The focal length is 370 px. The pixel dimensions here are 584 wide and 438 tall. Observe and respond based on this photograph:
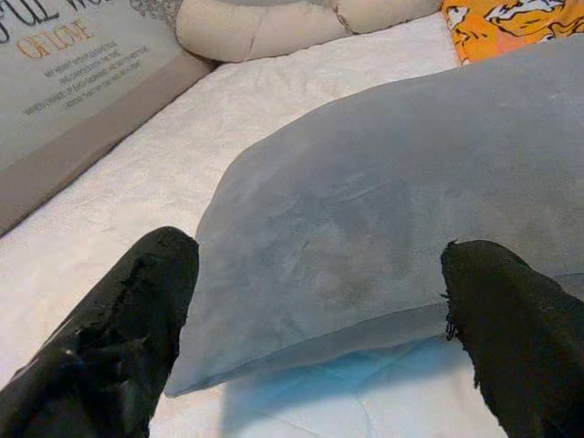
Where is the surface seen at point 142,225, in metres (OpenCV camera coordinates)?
(-0.212, 0.012, 0.515)

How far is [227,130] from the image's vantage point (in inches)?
27.88

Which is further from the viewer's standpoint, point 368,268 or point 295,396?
point 295,396

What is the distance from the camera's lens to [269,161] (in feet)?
0.839

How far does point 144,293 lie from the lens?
0.071 meters

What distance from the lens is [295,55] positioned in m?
0.972

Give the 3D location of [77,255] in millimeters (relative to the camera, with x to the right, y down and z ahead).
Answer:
(-298, 52, 503)

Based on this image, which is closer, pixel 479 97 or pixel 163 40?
pixel 479 97

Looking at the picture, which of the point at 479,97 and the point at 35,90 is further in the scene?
the point at 35,90

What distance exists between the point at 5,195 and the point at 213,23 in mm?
715

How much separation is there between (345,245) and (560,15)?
73.2cm

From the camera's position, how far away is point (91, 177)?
71.1 centimetres

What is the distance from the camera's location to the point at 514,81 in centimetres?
22.1

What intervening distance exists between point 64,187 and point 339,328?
0.698 meters

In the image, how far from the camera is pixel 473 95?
22.0 centimetres

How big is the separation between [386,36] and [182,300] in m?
0.942

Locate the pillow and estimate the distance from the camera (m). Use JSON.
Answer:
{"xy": [383, 200], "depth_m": 0.200}

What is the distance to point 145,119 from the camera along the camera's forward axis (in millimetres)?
891
